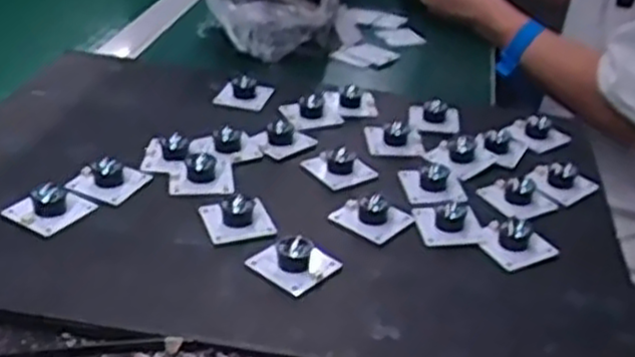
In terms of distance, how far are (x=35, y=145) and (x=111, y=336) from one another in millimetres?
224

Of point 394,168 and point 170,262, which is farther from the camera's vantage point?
point 394,168

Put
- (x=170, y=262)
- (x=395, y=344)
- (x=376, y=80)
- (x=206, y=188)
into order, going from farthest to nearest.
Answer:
(x=376, y=80) → (x=206, y=188) → (x=170, y=262) → (x=395, y=344)

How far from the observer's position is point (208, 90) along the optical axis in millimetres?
711

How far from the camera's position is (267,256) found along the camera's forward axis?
487 mm

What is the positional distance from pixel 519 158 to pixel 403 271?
0.233 meters

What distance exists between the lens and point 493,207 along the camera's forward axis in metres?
0.575

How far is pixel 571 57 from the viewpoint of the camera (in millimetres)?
846

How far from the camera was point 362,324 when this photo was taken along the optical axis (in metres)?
0.448

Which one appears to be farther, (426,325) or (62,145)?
(62,145)

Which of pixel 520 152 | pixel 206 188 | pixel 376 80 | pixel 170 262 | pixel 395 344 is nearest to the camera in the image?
pixel 395 344

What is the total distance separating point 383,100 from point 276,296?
28.4cm

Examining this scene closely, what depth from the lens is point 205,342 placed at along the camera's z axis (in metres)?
0.430

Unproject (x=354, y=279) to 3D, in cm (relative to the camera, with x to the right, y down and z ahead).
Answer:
(2.3, 6.2, 48.7)

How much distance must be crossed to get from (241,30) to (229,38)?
0.017 m

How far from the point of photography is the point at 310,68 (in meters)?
0.812

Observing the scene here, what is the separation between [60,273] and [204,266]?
0.084 metres

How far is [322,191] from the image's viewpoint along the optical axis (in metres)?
0.580

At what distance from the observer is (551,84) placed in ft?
2.998

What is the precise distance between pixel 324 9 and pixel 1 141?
0.339 m

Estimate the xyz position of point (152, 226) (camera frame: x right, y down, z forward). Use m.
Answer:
(-0.108, 0.031, 0.522)

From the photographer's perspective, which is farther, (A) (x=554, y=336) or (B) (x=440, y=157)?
(B) (x=440, y=157)

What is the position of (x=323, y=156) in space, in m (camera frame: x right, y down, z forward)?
(0.005, -0.017, 0.609)
